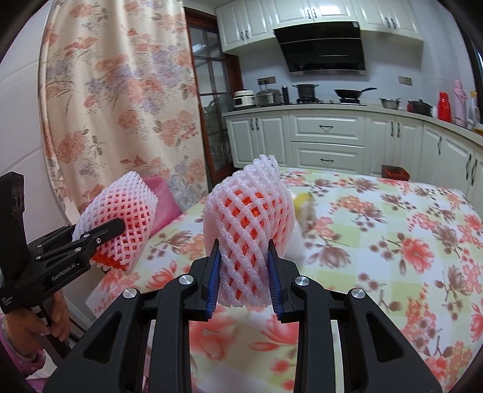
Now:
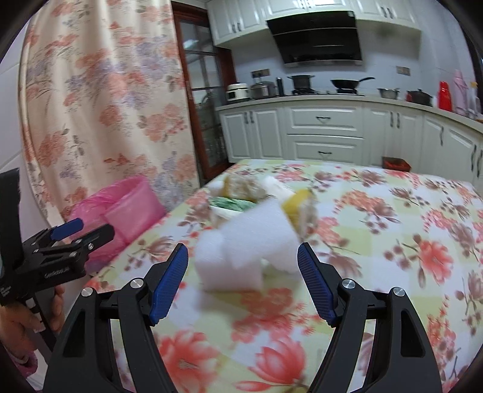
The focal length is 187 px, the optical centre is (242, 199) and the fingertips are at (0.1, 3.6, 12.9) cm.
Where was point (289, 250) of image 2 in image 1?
[291, 240]
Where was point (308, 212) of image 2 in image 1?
[308, 212]
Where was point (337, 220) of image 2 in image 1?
[332, 220]
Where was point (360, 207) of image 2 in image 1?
[353, 209]
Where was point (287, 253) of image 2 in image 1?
[289, 243]
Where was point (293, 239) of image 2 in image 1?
[296, 232]
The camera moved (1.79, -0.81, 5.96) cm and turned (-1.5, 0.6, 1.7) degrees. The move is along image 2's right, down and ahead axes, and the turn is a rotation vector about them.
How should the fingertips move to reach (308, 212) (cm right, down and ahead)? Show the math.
Same point in image 1: (308, 212)
Lens distortion: small
With the camera's turn undone = (308, 212) rotated by (1.5, -0.6, -1.7) degrees = (306, 205)
Parallax in y = 205 − 212 = -7 px, too small to triangulate
Depth ≈ 24.3 cm
Right of the camera ≈ 9.0 cm
Down from the camera ≈ 1.7 cm
From the fingertips = (right, down, depth) − fingertips = (9.0, 1.7, 24.3) − (0.1, 3.6, 12.9) = (8.9, -1.9, 11.4) cm
Would closing now pinch that exact spot? no
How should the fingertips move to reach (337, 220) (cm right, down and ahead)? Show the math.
Same point in image 1: (332, 220)
Lens distortion: too large to triangulate
Depth ≈ 26.8 cm
Right of the camera ≈ 15.0 cm
Down from the camera ≈ 3.3 cm
From the fingertips = (right, down, depth) − fingertips = (15.0, 3.3, 26.8) − (0.1, 3.6, 12.9) = (14.9, -0.3, 13.9) cm
Would closing now pinch that exact spot? no
